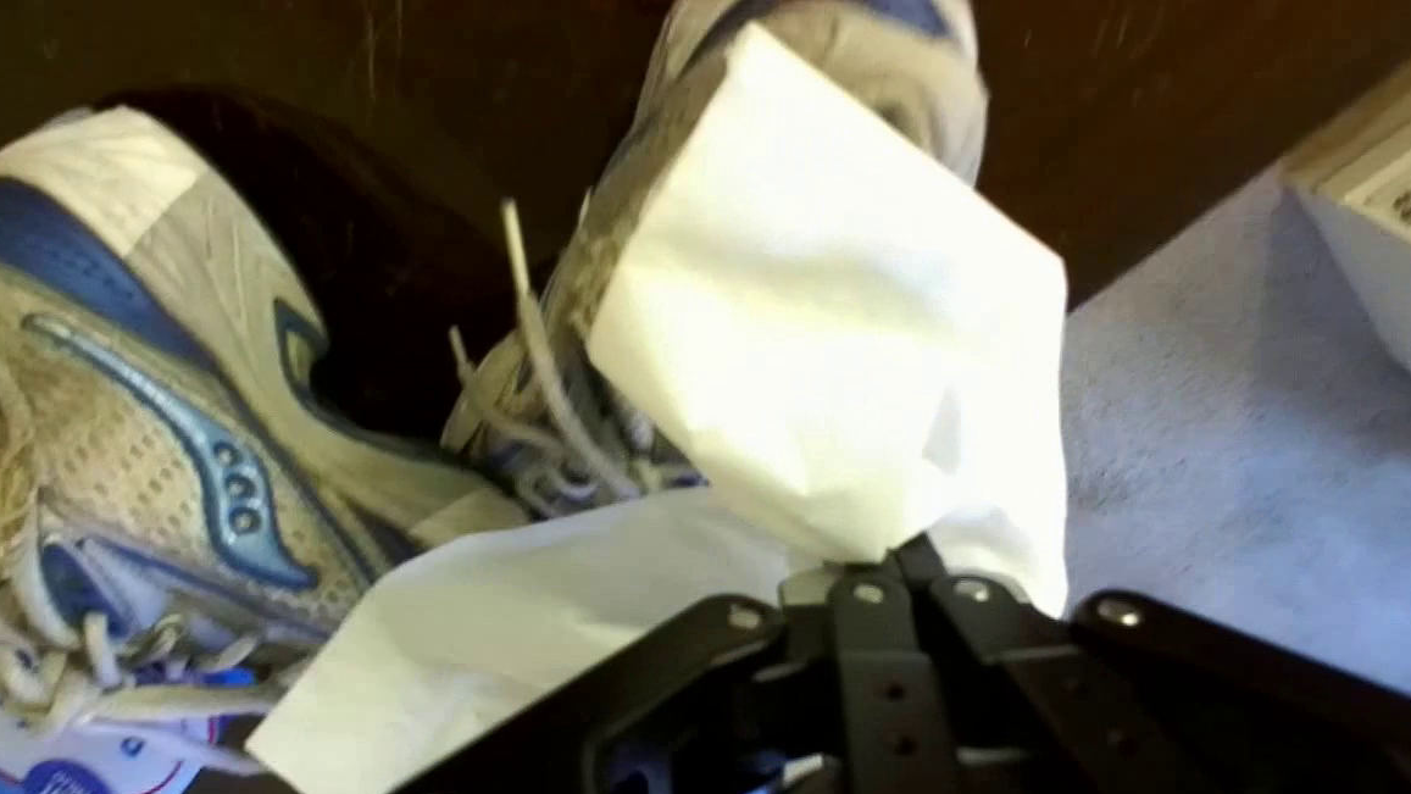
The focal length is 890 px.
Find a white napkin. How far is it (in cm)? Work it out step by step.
Pixel: (823, 337)
Edge pixels: (651, 195), (1064, 510)
Apparent size = √((1064 − 651)² + (510 − 195)²) = 519 px
Actual size ≈ 8.7 cm
Distance from the camera = focal length × actual size / apparent size = 890 × 8.7 / 519 = 14.9 cm
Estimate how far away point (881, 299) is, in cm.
14.6
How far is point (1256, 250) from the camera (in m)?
1.25
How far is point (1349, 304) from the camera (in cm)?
128.4
